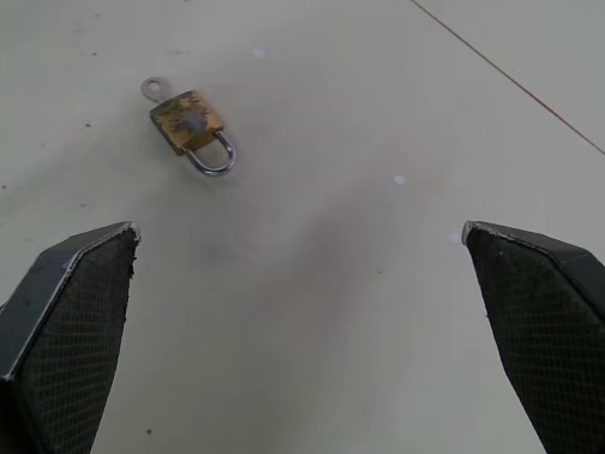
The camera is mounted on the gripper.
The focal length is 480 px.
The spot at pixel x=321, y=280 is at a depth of 17.5 cm.
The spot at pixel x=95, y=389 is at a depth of 7.4 cm.
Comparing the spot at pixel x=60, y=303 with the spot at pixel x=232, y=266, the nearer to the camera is the spot at pixel x=60, y=303.
